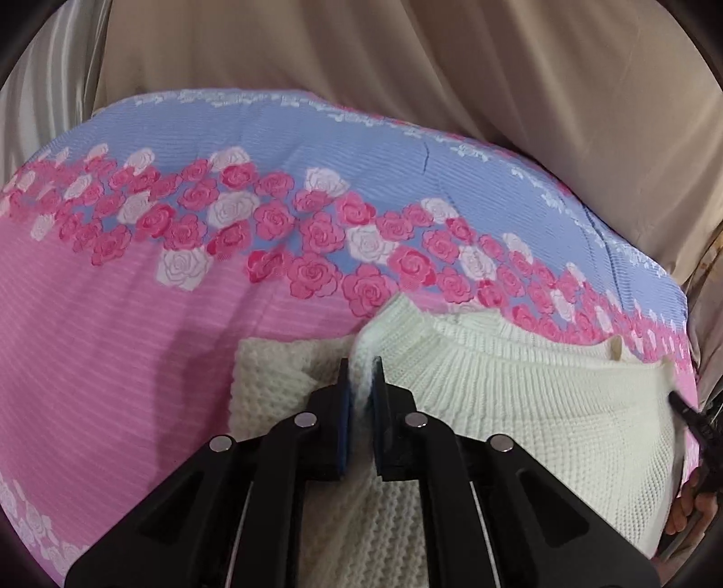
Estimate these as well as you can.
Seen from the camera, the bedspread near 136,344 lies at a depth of 0.109m.
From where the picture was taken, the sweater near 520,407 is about 0.135m away.
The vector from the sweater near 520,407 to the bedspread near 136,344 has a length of 0.216m.
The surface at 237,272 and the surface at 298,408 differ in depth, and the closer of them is the surface at 298,408.
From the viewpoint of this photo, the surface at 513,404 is 0.136m away.
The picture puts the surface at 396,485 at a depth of 0.089m.
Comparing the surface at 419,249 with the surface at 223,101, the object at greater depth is the surface at 223,101.
